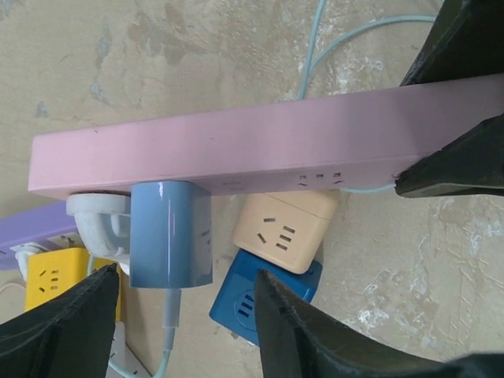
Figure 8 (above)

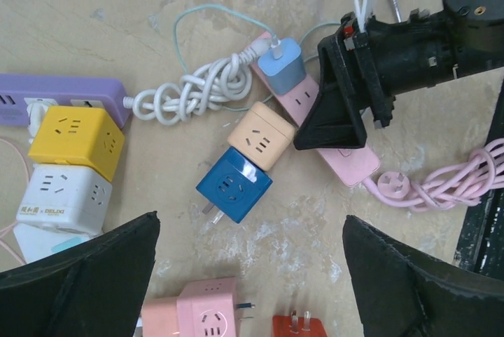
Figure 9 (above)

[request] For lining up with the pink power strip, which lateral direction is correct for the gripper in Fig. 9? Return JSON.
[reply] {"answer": "right"}
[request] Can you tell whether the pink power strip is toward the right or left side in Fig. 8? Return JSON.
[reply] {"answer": "right"}
